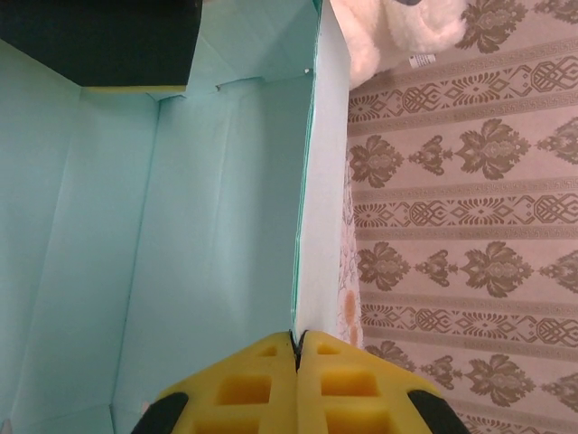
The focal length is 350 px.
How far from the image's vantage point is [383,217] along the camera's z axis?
471 millimetres

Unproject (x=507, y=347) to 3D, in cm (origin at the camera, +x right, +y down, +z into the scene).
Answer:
(26.2, 15.9, 42.5)

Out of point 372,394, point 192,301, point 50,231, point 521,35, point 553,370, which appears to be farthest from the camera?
point 553,370

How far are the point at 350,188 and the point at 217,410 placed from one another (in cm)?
40.7

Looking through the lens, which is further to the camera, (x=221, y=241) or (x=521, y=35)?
(x=521, y=35)

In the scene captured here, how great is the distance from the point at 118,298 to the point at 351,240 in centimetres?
31.9

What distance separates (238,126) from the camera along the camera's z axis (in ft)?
0.504

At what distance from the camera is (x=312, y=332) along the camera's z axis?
9.0cm

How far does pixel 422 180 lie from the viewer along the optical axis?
1.449 ft

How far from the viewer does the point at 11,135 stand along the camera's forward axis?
11.7cm

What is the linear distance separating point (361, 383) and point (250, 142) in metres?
0.108

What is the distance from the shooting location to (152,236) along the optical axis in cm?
16.5

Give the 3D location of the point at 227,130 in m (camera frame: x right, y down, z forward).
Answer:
(-0.029, -0.038, 0.156)

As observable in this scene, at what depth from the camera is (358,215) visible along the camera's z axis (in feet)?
1.595

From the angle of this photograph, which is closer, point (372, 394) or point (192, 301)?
point (372, 394)

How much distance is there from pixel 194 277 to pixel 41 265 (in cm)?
5.6

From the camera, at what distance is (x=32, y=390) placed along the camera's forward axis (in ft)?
0.418

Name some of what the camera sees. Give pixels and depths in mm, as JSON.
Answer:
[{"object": "cream teddy bear", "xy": [397, 36], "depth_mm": 266}, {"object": "box wall", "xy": [321, 208], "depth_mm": 100}]
